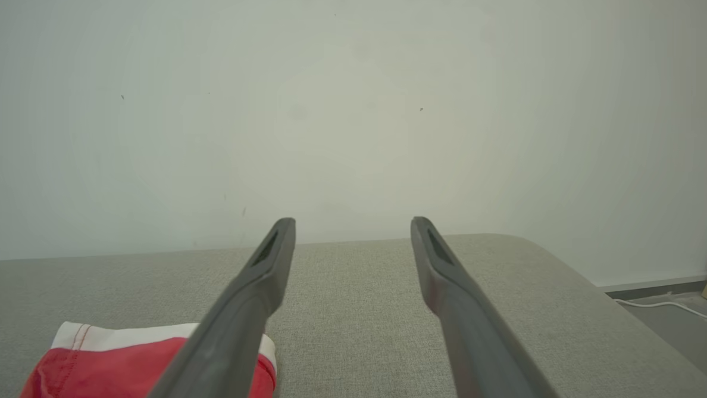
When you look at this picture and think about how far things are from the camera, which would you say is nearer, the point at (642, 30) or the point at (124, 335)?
point at (124, 335)

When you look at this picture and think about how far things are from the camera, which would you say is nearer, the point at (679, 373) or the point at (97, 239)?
point at (679, 373)

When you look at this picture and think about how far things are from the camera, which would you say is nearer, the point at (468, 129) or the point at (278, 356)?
point at (278, 356)

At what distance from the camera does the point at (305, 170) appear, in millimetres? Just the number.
587

